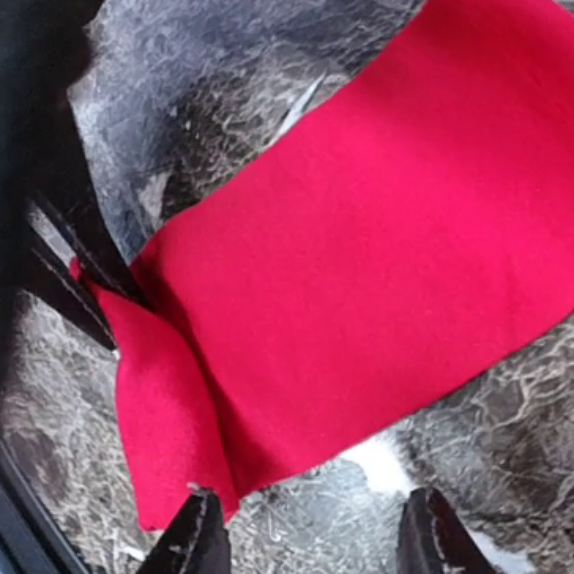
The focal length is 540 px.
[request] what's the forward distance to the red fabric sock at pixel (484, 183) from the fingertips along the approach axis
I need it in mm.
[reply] 64
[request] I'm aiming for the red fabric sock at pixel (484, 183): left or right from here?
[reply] right
